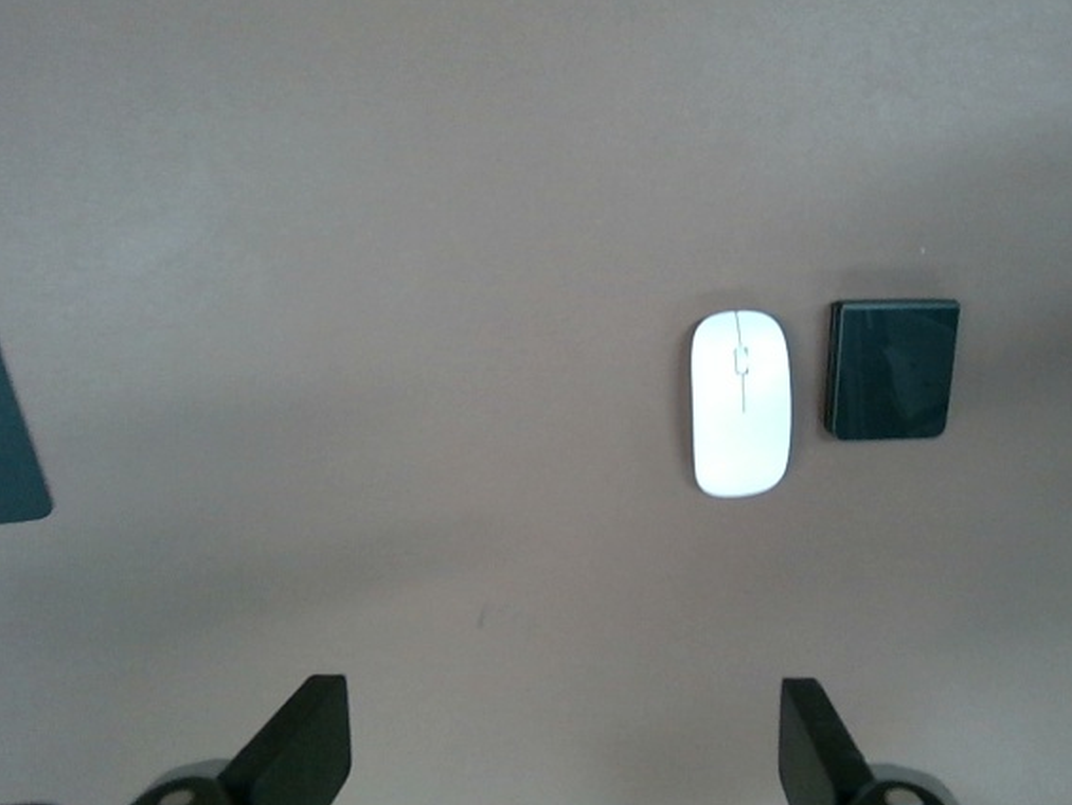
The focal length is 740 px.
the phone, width 7.5 cm
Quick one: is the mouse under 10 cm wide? Yep
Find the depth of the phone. 43.3 cm
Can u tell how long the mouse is 11.0 cm
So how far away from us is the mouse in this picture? 41.9 cm
